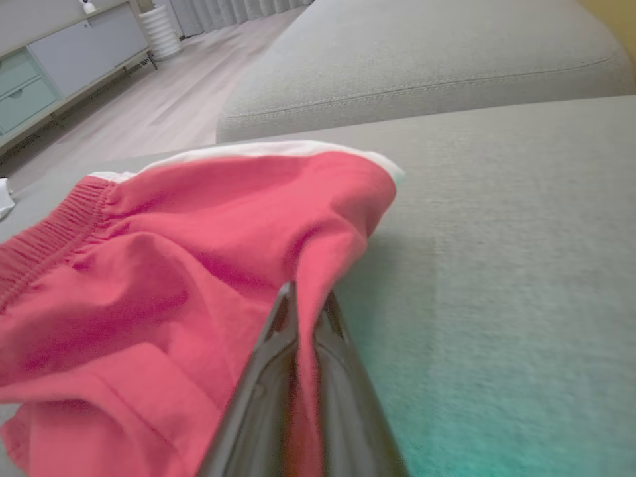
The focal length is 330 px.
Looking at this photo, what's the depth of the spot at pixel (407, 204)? The camera is 6.9 inches from the spot at pixel (407, 204).
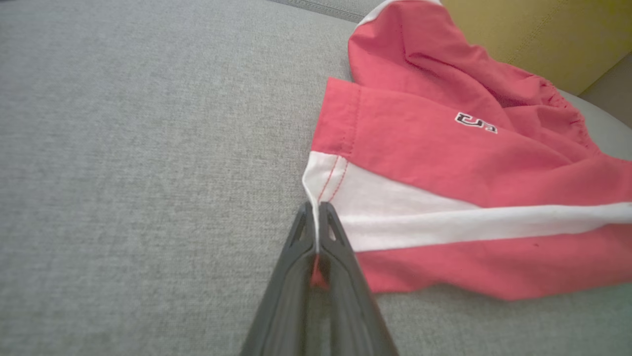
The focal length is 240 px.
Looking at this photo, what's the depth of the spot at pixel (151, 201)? The camera is 3.7 inches from the spot at pixel (151, 201).
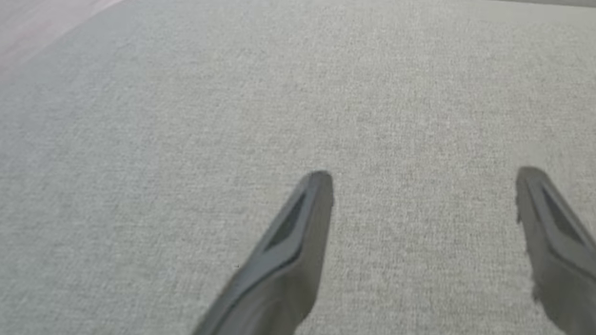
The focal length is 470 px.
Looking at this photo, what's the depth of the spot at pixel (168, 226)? The camera is 8.6 inches from the spot at pixel (168, 226).
